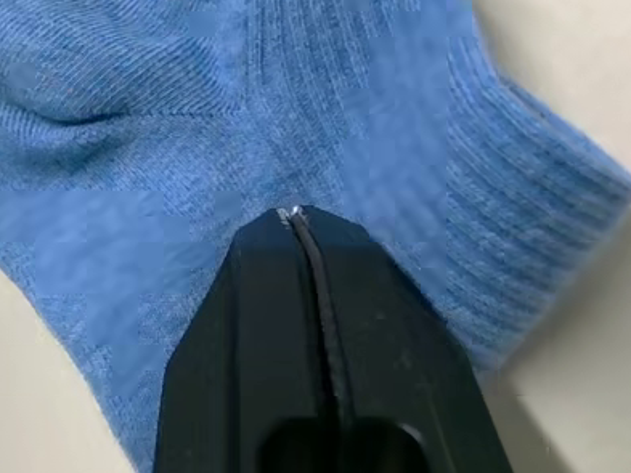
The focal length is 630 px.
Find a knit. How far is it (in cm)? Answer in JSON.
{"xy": [188, 68], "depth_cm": 12.1}
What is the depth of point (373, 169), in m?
0.095
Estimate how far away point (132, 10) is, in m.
0.126
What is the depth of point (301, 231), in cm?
8.8
